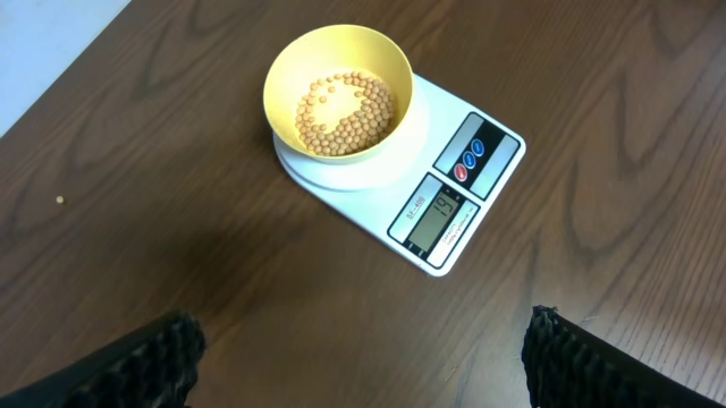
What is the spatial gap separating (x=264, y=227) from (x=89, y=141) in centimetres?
22.5

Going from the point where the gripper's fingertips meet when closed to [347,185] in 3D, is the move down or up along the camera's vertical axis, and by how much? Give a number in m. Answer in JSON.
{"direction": "up", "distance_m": 0.050}

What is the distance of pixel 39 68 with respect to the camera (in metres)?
0.41

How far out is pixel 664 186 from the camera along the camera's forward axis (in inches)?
12.93

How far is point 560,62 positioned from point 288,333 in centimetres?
37.4

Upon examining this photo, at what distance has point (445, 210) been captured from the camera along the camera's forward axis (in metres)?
0.32

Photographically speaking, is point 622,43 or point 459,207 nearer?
point 459,207

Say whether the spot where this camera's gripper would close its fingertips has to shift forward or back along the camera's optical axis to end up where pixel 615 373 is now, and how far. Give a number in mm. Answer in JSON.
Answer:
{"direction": "back", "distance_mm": 27}

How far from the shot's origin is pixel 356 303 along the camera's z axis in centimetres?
31.8

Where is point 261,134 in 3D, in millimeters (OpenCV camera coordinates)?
(-107, -72, 376)

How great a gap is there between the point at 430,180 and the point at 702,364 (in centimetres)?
25.5

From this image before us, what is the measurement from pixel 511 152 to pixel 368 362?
0.726 ft

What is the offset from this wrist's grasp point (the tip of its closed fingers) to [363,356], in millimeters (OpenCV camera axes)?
(-1, 92, 210)

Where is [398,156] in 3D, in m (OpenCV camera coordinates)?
(0.028, -0.041, 0.321)

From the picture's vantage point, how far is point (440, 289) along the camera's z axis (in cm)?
31.6

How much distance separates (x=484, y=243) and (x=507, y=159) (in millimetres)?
78

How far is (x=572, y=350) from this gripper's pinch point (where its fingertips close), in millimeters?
49

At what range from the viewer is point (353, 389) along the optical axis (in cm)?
29.8

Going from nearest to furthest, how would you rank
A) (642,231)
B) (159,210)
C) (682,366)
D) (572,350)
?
(572,350)
(682,366)
(642,231)
(159,210)

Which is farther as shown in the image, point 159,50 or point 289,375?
point 159,50

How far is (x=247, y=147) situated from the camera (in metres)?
0.37

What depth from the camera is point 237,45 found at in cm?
41.2

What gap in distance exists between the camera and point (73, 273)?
0.35m

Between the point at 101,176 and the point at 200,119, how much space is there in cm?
11.6

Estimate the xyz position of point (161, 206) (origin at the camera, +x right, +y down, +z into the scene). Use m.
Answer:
(-0.201, 0.002, 0.361)

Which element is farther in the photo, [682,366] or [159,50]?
[159,50]

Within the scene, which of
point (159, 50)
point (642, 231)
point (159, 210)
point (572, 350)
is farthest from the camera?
point (159, 50)
